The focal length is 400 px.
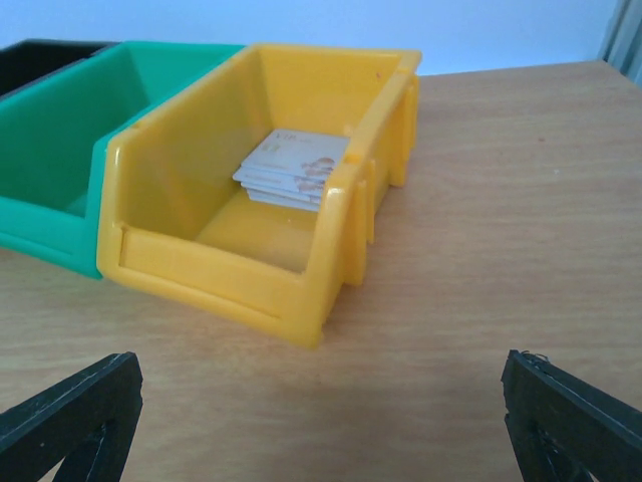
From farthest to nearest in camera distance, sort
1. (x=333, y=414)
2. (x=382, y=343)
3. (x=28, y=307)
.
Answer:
(x=28, y=307) → (x=382, y=343) → (x=333, y=414)

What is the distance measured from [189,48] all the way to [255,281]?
0.701ft

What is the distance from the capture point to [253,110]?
272 mm

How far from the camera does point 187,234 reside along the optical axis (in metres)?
0.233

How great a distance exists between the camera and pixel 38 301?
0.744ft

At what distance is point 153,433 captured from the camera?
0.163 metres

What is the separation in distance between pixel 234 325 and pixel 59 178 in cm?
18.3

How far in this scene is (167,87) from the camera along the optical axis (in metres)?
0.315

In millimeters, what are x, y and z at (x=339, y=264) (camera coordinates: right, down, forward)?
(9, 11, 167)

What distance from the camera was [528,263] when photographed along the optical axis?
0.678 ft

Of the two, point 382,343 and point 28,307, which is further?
point 28,307

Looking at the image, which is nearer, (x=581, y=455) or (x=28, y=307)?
(x=581, y=455)

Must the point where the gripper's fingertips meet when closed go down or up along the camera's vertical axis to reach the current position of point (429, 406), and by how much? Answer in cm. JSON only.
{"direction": "down", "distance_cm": 3.4}

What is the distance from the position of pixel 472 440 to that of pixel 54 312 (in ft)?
0.723

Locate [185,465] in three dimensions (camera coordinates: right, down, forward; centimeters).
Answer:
(-5.2, 8.8, 15.2)

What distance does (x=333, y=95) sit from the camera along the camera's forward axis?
0.264 m

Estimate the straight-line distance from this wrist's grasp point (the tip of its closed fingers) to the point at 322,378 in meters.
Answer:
0.082

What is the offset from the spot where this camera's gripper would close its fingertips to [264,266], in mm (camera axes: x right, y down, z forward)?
(-23, -22, 67)

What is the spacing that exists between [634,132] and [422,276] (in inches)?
8.45

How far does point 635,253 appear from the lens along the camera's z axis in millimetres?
203

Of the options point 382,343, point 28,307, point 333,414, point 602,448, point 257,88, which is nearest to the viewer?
point 602,448

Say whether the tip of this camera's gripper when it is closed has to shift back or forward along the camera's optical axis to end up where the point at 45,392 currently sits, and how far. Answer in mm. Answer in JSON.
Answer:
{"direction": "back", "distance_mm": 22}

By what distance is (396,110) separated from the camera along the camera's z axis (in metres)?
0.216

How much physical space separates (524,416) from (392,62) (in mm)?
207

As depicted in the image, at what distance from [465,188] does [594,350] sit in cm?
12.4

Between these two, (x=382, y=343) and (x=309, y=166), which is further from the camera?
(x=309, y=166)

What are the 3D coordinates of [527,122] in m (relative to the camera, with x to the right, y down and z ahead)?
(0.167, -0.093, 0.312)
